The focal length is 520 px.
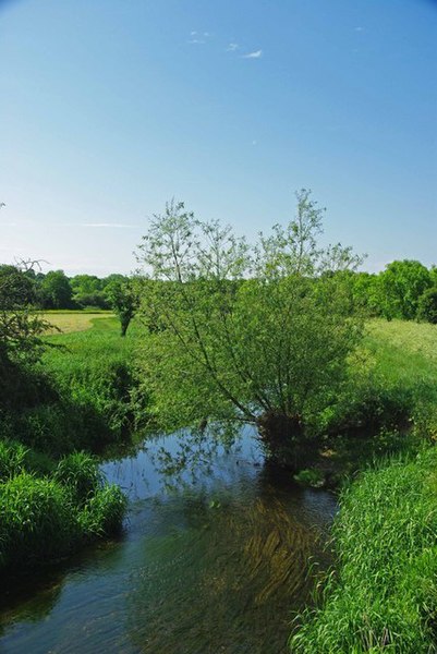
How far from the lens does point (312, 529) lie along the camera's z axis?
36.7 ft

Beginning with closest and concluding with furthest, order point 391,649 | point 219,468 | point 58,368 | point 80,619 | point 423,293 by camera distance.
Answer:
1. point 391,649
2. point 80,619
3. point 219,468
4. point 58,368
5. point 423,293

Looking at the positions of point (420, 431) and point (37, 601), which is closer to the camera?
point (37, 601)

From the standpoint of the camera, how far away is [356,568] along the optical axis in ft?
26.7

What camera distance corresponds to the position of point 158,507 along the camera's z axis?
12781 millimetres

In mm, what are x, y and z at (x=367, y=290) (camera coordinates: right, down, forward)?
(20721, -5067, 71500)

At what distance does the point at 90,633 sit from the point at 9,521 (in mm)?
2869

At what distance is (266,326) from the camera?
14266 millimetres

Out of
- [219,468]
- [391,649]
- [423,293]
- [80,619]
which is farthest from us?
[423,293]

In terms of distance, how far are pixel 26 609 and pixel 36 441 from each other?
6276 millimetres

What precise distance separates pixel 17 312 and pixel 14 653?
10935 mm

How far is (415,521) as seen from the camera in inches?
334

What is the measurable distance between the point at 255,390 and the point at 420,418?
457cm

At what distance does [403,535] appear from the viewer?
8445mm

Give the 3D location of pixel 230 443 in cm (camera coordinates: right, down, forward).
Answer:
(36, 351, 1557)

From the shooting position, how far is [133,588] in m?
9.14

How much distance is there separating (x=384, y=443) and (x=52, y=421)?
9546mm

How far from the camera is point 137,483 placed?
14492 mm

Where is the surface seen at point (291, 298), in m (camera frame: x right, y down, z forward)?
(2.03, -0.80, 14.34)

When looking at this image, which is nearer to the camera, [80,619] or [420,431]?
[80,619]

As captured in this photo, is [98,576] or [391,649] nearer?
[391,649]

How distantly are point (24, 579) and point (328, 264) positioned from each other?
10.9m

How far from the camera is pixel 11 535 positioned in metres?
9.70
